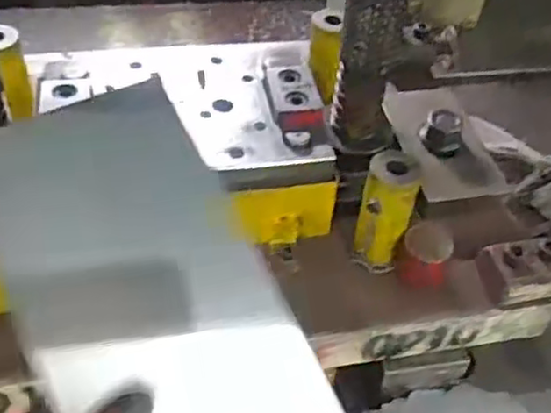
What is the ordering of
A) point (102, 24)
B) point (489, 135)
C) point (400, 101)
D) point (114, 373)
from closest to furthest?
point (114, 373) → point (400, 101) → point (489, 135) → point (102, 24)

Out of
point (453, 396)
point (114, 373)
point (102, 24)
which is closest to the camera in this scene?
point (114, 373)

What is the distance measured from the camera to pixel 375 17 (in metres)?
0.509

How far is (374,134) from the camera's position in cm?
59.6

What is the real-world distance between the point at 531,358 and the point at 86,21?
103.5 centimetres

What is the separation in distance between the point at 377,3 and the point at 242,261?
24.7cm

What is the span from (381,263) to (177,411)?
0.930 feet

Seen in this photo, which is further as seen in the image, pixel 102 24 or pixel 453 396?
pixel 102 24

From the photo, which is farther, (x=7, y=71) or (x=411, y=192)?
(x=7, y=71)

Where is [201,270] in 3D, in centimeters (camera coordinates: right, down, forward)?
(-3.9, 3.3, 35.7)

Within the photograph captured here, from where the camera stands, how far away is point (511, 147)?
2.658 feet

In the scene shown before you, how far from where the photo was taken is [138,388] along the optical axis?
1.069 ft

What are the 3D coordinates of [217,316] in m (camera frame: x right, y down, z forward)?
(-0.030, 0.057, 0.350)

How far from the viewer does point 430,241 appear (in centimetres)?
53.6

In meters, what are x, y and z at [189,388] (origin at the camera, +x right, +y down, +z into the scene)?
(-0.041, 0.088, 0.330)

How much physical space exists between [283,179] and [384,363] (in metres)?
0.174

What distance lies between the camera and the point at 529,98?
103.4cm

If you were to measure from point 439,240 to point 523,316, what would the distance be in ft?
0.349

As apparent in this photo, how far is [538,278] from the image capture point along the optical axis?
1.716 ft

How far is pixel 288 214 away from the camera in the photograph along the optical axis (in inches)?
22.10

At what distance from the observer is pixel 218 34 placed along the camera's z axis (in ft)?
4.509

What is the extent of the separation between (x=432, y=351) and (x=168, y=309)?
29.2 cm

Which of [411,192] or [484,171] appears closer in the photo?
[411,192]
